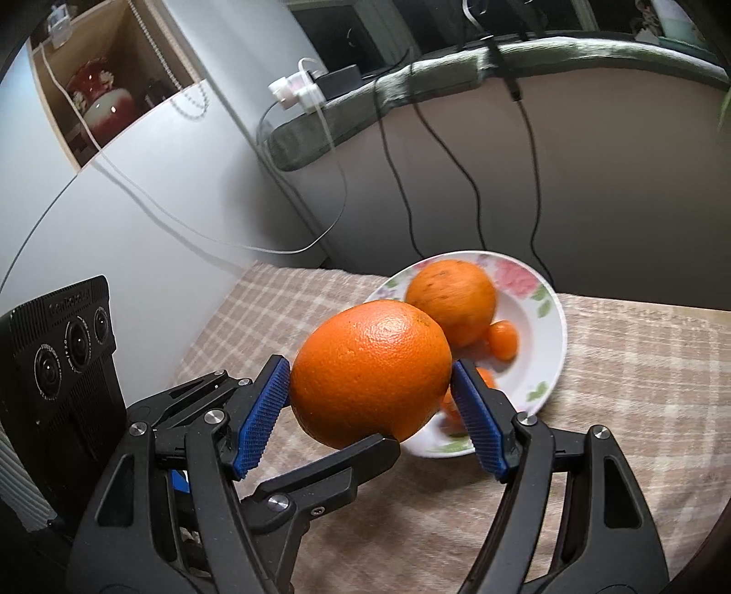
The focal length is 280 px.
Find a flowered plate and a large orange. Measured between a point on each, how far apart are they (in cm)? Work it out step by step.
Flowered plate: at (526, 299), depth: about 19.1 cm
Large orange: at (374, 370), depth: about 9.4 cm
Offset in the image plane: about 12.1 cm
Depth offset = 19.1 - 9.4 = 9.7 cm
Distance = sqrt(offset in the image plane^2 + depth offset^2) = sqrt(12.1^2 + 9.7^2) = 15.5 cm
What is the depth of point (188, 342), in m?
0.45
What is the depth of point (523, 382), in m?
0.15
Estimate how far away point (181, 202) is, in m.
0.41
